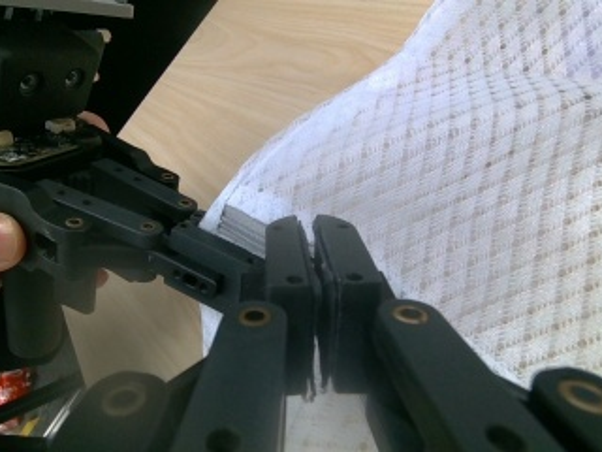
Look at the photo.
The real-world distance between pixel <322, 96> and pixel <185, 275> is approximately 14.5cm.
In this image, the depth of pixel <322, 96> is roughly 23.7cm.
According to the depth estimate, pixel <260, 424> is 4.7cm from the camera.
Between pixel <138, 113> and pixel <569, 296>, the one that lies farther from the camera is pixel <138, 113>.
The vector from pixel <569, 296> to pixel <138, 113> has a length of 36.9cm.
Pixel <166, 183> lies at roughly 16.8cm from the camera.
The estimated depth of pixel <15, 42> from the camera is 13.2cm.
